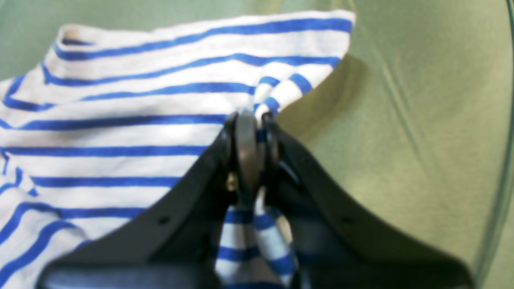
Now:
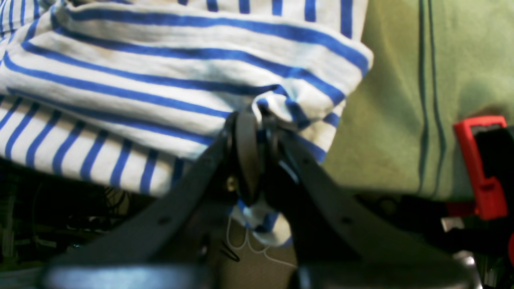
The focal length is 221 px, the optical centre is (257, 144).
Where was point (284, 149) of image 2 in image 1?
on the gripper
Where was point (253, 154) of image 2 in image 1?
moved
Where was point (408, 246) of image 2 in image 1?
on the gripper
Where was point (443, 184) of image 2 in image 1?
out of view
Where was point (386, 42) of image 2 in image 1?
out of view
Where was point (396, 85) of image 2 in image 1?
out of view
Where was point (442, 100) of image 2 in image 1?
out of view
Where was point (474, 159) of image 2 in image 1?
out of view
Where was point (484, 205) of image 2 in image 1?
out of view
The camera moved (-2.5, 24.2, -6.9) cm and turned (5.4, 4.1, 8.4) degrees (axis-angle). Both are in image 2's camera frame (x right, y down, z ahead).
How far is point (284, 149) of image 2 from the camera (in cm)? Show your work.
Match in image 1: it moves with the camera, so can't triangulate
Depth ~ 9.0 cm
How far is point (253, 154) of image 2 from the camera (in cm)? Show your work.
Match in image 1: it moved, so can't triangulate
Depth ~ 9.6 cm
